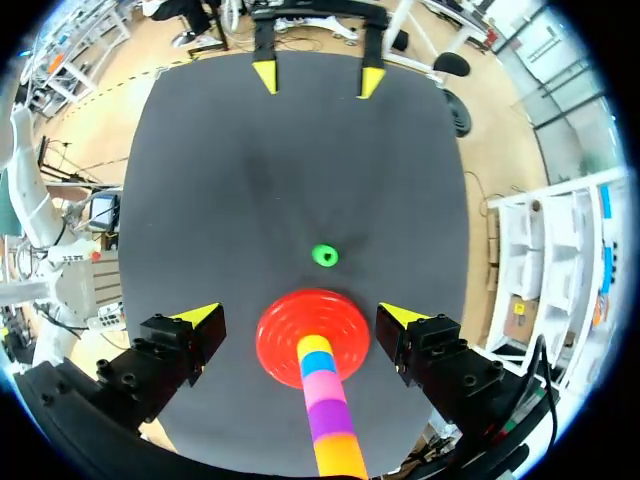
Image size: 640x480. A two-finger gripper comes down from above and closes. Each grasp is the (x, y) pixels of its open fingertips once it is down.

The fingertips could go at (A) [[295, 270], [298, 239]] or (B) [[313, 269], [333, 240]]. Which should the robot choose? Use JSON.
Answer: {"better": "B", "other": "misses"}

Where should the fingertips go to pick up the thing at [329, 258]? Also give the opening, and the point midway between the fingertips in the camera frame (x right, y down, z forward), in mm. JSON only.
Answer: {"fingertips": [[318, 270], [329, 238]], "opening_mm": 46, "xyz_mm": [22, 29, 283]}

